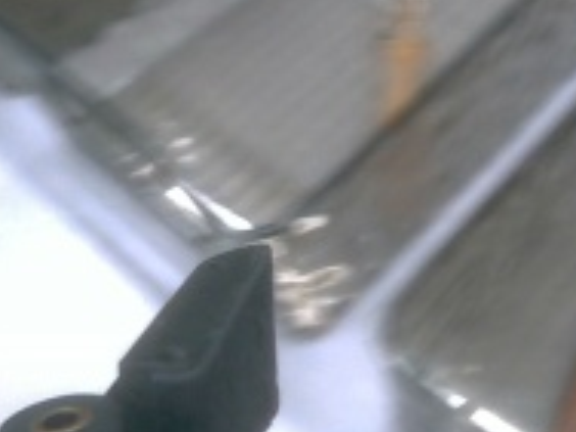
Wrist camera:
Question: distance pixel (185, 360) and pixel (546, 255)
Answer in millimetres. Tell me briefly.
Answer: Pixel (546, 255) lies at a distance from pixel (185, 360) of about 192 millimetres.

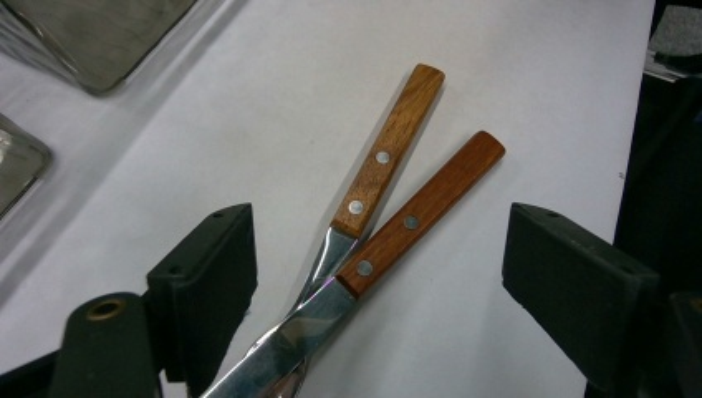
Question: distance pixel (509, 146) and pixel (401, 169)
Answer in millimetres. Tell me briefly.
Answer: Pixel (401, 169) lies at a distance from pixel (509, 146) of about 56 millimetres.

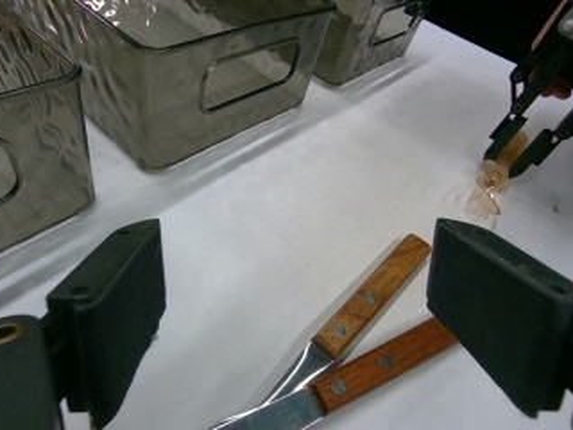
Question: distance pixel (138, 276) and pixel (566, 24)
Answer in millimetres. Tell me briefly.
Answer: Pixel (566, 24) lies at a distance from pixel (138, 276) of about 306 millimetres.

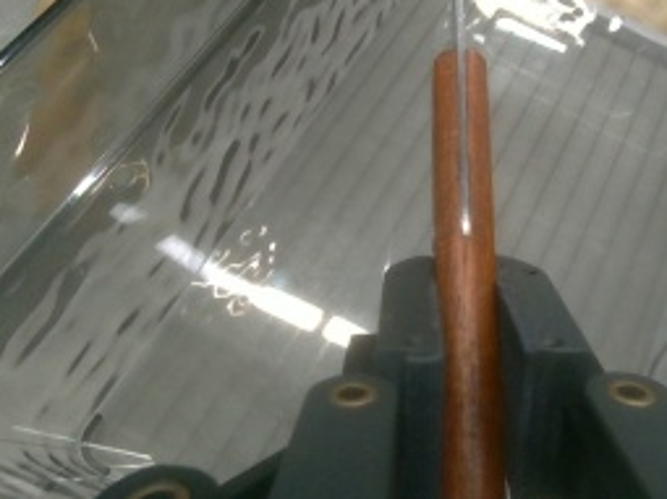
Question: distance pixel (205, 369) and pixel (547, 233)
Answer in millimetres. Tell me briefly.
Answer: Pixel (547, 233) lies at a distance from pixel (205, 369) of about 127 millimetres.

